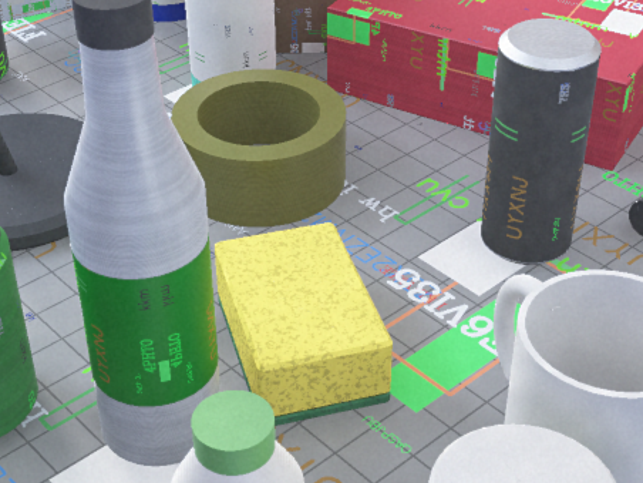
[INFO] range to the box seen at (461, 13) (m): 0.79
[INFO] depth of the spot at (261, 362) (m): 0.56
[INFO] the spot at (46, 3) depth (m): 0.94
